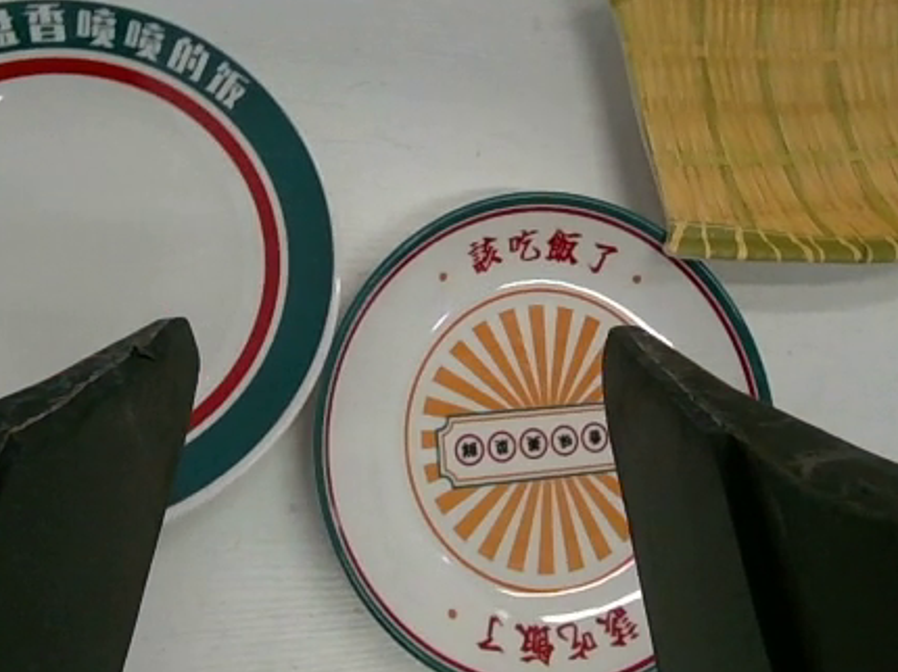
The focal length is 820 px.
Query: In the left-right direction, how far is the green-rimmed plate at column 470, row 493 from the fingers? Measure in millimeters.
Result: 23 mm right
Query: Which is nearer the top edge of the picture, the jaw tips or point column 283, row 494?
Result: The jaw tips
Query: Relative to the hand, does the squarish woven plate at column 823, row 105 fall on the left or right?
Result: Right
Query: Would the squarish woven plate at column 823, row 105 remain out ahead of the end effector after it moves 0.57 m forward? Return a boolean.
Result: False
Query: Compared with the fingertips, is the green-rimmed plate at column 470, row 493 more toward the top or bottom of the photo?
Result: Bottom
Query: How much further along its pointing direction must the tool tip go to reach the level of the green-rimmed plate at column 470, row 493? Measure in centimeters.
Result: 5.2 cm
